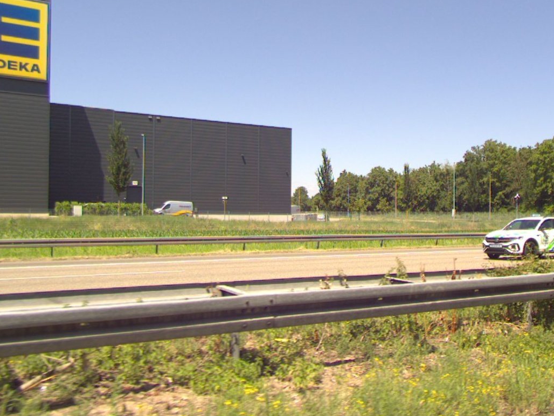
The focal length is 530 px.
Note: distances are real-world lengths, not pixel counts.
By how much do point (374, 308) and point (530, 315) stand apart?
2.82m

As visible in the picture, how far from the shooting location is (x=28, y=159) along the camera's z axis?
69.8 m

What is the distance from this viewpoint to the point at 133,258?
61.3 ft

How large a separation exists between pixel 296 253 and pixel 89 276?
383 inches

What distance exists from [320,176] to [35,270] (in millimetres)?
57618

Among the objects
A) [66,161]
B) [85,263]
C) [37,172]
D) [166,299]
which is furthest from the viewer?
[66,161]

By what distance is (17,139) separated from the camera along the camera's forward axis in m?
69.2

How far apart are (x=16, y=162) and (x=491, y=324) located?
7242 centimetres

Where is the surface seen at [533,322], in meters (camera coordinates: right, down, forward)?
(3.22, 1.38, 6.51)

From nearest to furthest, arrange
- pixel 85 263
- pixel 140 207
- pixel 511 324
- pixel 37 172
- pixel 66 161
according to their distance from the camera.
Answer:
pixel 511 324, pixel 85 263, pixel 140 207, pixel 37 172, pixel 66 161

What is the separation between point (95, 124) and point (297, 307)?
80.0 meters

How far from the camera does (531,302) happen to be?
6602 millimetres

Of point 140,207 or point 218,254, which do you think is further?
point 140,207

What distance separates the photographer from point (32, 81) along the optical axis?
2759 inches

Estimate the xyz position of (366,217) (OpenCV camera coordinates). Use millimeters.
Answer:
(12527, 1240, 73486)

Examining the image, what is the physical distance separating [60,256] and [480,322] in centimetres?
1707

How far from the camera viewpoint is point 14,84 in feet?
227

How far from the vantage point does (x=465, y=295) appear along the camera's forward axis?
5.59m

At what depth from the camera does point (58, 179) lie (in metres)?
76.8

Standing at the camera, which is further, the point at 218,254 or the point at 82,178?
the point at 82,178

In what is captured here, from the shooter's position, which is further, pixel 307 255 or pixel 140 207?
pixel 140 207

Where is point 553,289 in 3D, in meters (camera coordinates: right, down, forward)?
(3.38, 0.96, 6.34)

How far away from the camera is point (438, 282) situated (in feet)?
17.6
